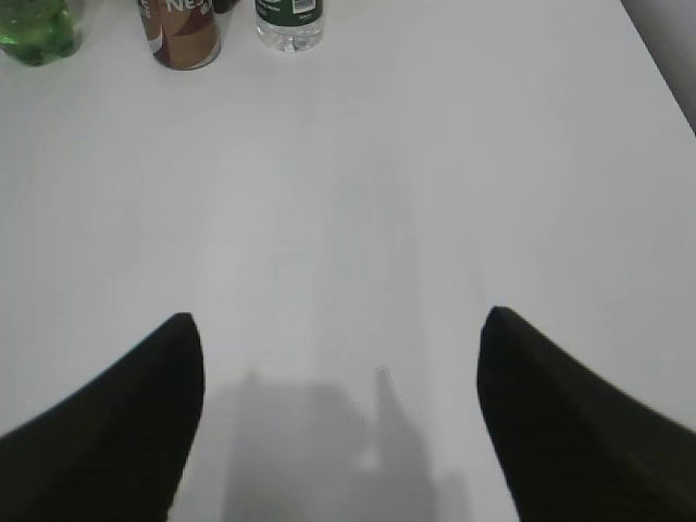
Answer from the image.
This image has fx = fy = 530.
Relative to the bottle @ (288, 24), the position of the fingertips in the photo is lower.
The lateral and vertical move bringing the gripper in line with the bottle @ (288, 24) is 0.032 m left and 0.057 m up.
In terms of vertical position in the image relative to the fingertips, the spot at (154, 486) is further down.
